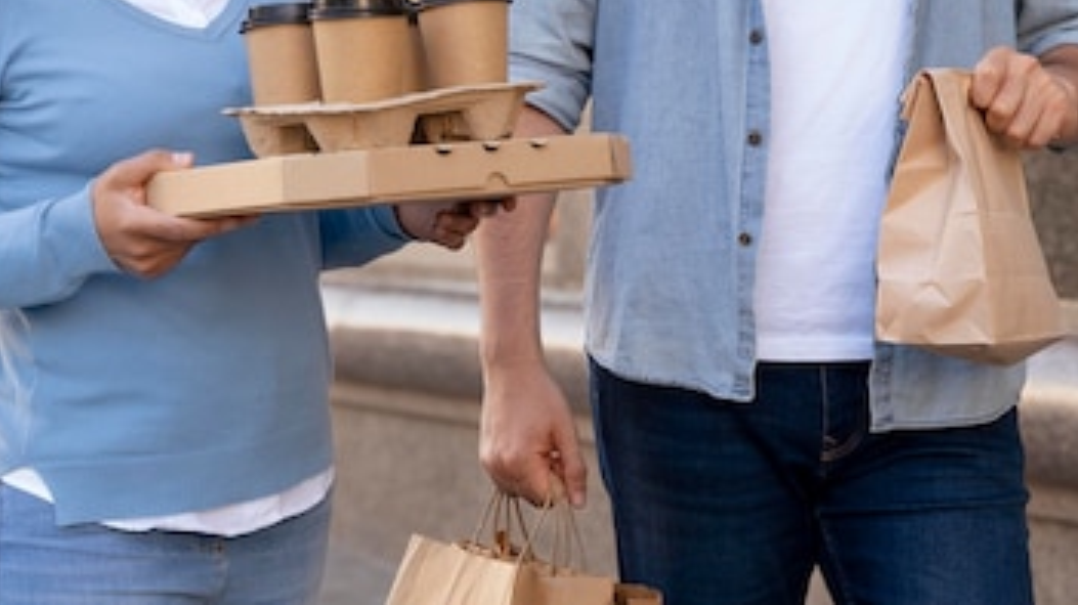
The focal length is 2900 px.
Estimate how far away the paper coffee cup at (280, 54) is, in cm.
275.2
